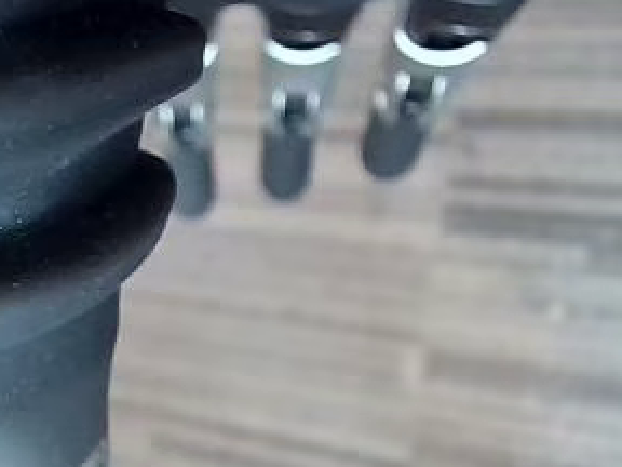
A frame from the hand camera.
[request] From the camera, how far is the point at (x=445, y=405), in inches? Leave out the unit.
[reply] 21.8
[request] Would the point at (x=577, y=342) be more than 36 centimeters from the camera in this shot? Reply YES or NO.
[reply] YES
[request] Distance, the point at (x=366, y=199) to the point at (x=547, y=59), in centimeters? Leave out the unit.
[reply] 18.2
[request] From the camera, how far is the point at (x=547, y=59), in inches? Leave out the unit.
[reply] 22.4
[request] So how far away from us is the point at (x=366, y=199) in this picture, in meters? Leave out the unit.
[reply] 0.580
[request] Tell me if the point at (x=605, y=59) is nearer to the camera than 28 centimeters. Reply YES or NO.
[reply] NO
